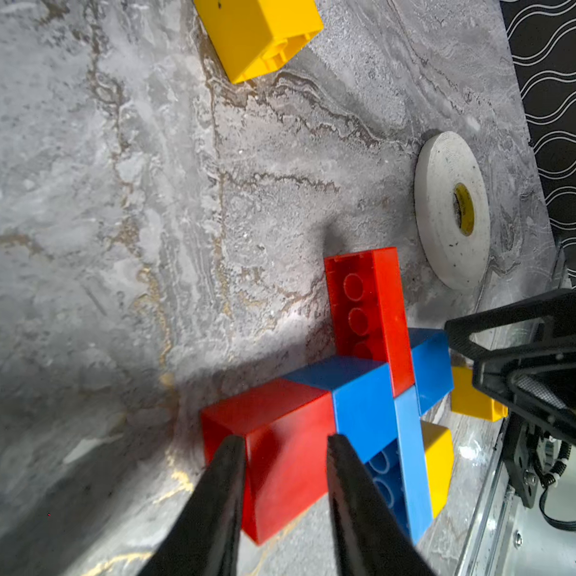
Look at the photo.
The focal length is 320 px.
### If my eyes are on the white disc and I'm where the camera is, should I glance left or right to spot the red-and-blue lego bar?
Left.

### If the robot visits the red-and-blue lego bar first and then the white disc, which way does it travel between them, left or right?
Right.

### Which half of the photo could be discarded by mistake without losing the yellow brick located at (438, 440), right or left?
Left.

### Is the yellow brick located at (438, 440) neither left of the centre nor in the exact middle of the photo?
Yes.

